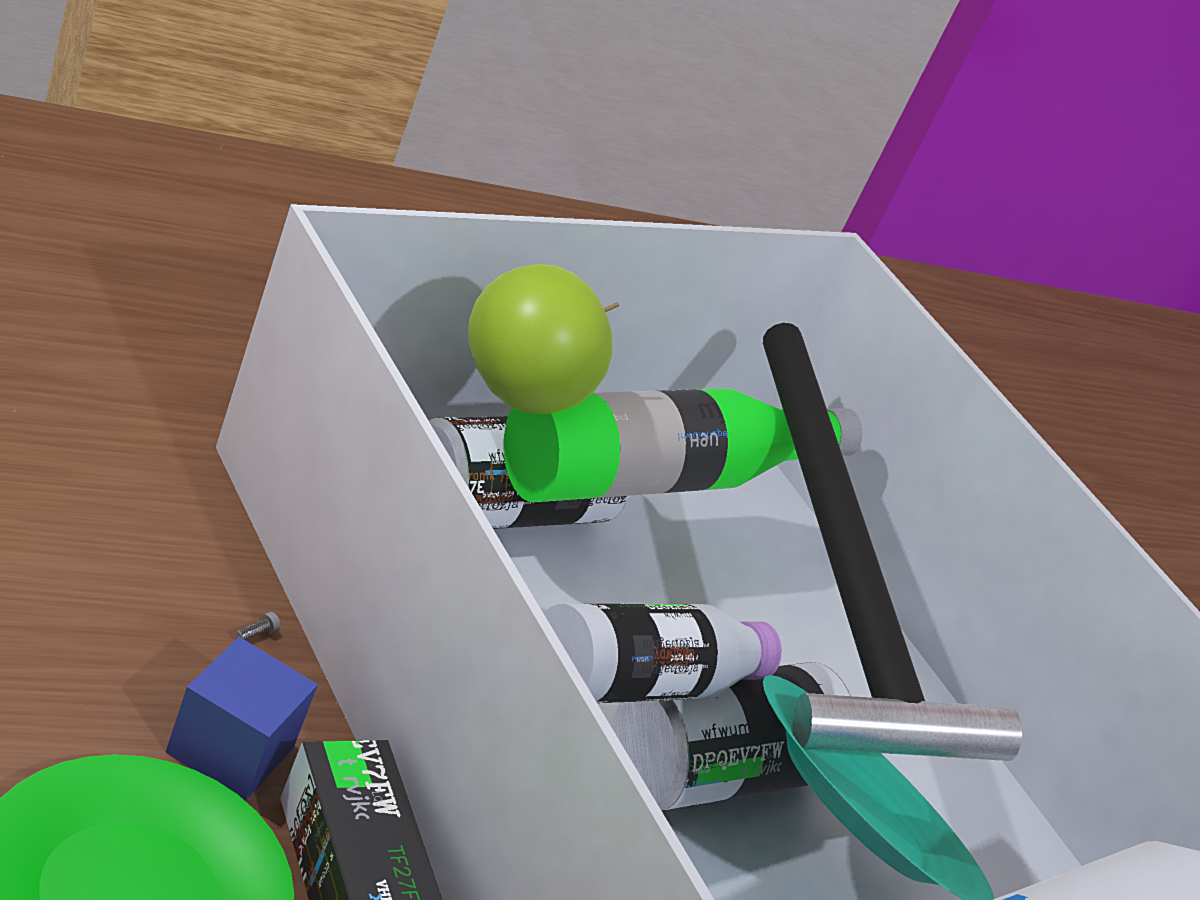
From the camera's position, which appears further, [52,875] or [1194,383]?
[1194,383]

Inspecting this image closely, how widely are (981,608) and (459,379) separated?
13.56 inches

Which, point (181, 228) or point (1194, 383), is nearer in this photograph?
point (181, 228)

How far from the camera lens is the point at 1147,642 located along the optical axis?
1015 millimetres

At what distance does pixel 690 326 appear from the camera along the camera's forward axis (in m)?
1.188

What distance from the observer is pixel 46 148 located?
1.260m

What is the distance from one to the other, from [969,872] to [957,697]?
0.722ft

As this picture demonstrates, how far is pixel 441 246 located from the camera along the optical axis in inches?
41.14

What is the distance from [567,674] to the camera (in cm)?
77.3

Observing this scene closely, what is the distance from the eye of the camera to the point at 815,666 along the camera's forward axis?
3.313 ft

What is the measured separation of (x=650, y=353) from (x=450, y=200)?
0.952ft

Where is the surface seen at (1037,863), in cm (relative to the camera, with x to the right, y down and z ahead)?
(24.7, 23.3, 104.6)

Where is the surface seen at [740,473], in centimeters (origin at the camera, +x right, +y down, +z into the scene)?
(8.2, 1.4, 108.7)

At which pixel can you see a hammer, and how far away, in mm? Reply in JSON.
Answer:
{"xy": [868, 605], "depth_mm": 964}

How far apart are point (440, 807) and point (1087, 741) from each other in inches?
15.65

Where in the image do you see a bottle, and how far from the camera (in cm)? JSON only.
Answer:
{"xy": [662, 649], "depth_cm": 89.3}

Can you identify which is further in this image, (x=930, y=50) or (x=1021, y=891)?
(x=930, y=50)

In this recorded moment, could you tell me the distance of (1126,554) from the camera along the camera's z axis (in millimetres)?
1026

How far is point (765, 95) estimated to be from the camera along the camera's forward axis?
3407 millimetres
